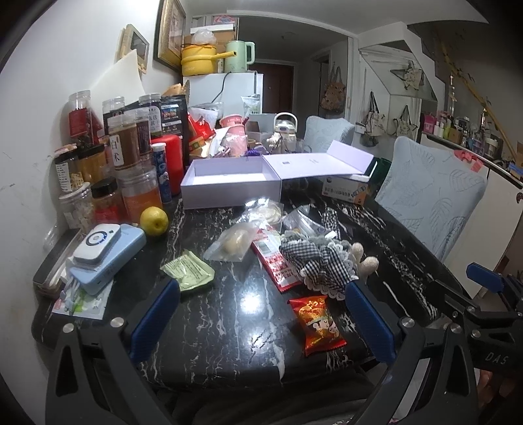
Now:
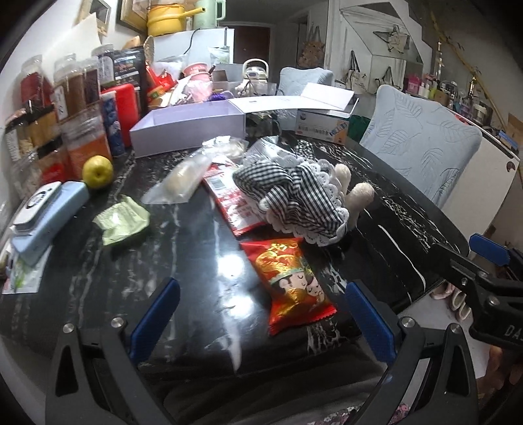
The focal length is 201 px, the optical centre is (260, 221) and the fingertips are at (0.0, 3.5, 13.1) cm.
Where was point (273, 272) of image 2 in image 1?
[309, 319]
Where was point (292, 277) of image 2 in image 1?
[320, 321]
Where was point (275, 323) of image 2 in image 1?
[308, 348]
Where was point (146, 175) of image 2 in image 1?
[199, 230]
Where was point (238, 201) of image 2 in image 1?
[281, 264]
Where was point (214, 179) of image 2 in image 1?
[261, 243]
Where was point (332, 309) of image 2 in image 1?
[343, 341]
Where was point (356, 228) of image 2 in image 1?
[366, 285]
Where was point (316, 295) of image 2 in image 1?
[334, 332]
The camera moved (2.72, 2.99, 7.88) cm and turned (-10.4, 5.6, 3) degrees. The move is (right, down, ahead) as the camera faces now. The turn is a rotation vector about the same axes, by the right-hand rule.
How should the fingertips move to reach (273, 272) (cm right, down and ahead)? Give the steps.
Same point in image 1: (309, 319)
Lens distortion: too large to triangulate
Depth by eye ~ 12.2 cm
Right of the camera ~ 0.9 cm
Down from the camera ~ 3.2 cm
Offset = (right, down, depth) - fingertips = (0.9, 3.2, 12.2) - (0.0, 3.5, 13.1) = (0.9, -0.3, -0.9) cm
Would the fingertips close on that exact spot? yes
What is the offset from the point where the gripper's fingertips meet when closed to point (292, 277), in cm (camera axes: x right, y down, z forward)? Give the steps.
Same point in image 1: (320, 321)
Lens distortion: too large to triangulate
Depth by eye ~ 11.9 cm
Right of the camera ~ 2.0 cm
Down from the camera ~ 3.5 cm
Offset = (right, down, depth) - fingertips = (2.0, 3.5, 11.9) - (0.0, 3.5, 13.1) = (2.0, 0.0, -1.2) cm
Would the fingertips close on that exact spot? maybe
